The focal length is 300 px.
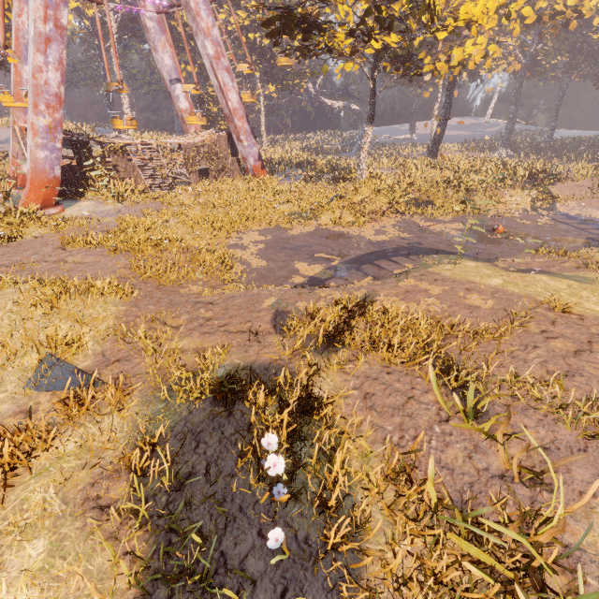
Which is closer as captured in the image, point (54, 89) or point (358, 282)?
point (358, 282)

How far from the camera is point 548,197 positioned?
21.1m

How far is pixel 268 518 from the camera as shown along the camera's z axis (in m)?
3.49

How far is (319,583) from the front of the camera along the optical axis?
300 cm

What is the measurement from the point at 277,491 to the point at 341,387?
7.14 ft

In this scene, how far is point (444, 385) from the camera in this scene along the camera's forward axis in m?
5.16

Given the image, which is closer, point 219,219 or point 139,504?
point 139,504

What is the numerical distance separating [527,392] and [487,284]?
4.78 metres

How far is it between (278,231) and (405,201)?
1038 cm

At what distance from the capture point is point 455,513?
3.32 meters

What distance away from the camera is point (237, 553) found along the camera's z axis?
320 cm

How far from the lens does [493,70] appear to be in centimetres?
4434

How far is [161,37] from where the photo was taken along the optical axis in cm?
2297

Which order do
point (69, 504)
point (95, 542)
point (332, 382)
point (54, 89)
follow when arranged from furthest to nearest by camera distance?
point (54, 89)
point (332, 382)
point (69, 504)
point (95, 542)

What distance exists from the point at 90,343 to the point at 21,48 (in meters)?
24.1

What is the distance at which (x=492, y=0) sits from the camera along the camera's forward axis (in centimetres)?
1287

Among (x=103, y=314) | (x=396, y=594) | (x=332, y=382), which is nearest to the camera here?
(x=396, y=594)

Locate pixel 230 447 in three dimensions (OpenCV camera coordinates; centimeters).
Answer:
(-98, 211, 426)

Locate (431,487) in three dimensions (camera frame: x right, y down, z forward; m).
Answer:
(1.48, 2.10, 3.35)

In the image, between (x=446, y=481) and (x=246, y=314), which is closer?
(x=446, y=481)

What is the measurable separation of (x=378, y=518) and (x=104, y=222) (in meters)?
15.8

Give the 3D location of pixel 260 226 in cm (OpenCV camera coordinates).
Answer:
(-205, -388, 1582)

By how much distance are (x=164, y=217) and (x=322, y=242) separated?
895 cm
